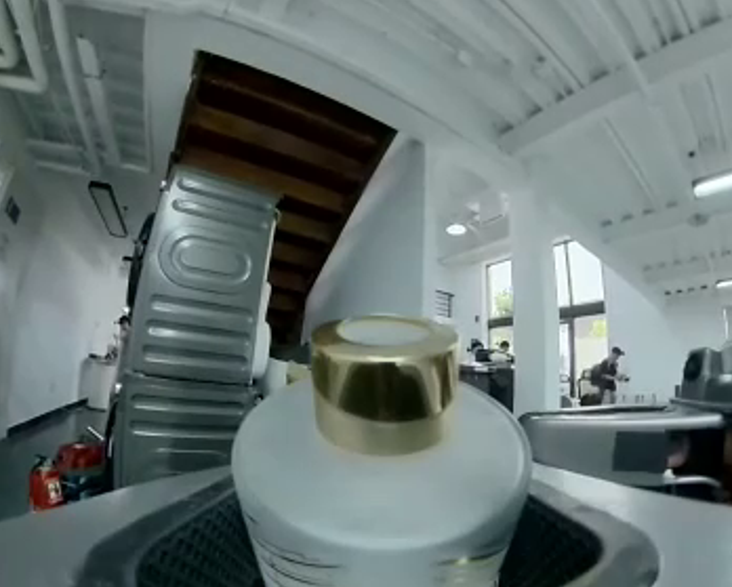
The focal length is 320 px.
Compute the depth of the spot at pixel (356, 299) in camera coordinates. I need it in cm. Approx. 220.5 centimeters
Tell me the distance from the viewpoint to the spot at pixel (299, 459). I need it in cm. Approx. 7.1 centimeters
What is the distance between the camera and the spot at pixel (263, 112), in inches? Approx. 67.7 inches
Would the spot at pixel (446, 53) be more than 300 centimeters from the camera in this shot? No
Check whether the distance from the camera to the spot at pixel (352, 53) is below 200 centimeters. Yes
